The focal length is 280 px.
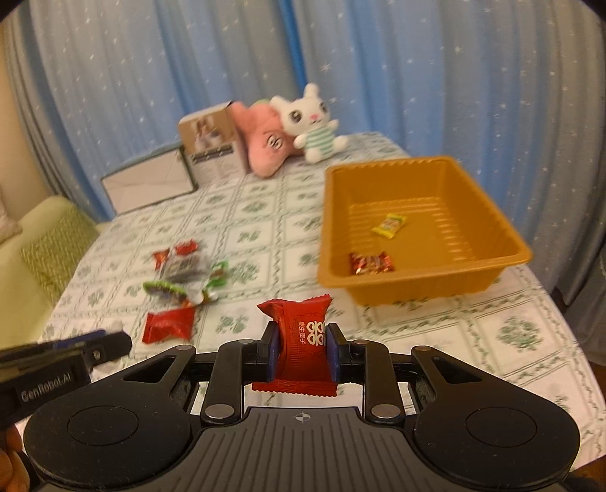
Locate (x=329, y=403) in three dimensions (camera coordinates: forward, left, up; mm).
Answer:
(211, -22, -115)

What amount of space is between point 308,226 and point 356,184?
0.10 m

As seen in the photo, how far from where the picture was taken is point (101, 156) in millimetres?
1050

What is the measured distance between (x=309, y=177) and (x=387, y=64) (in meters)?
0.48

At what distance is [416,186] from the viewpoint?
42.6 centimetres

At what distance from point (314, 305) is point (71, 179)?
1.65 meters

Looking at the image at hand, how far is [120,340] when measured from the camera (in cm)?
15.7

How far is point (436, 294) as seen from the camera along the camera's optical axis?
27.1cm

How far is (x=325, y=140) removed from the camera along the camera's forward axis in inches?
23.78

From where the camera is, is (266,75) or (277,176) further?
(266,75)

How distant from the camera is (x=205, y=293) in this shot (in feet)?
1.12

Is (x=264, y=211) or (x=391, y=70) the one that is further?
(x=391, y=70)

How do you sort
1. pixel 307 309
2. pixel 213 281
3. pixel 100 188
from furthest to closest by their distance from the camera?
1. pixel 100 188
2. pixel 213 281
3. pixel 307 309

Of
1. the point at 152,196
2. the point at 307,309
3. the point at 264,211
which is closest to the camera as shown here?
the point at 307,309

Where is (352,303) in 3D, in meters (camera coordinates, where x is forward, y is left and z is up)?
(0.304, -0.055, -0.045)

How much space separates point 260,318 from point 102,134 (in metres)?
1.26

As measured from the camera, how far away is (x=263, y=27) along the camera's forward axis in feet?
1.90

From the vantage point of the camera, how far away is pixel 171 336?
315 millimetres

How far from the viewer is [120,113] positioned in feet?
2.86

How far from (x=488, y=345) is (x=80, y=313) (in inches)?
23.65

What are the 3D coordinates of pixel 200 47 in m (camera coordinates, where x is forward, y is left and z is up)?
(0.680, 0.327, 0.697)

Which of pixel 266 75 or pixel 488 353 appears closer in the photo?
pixel 488 353

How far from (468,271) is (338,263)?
0.428 ft
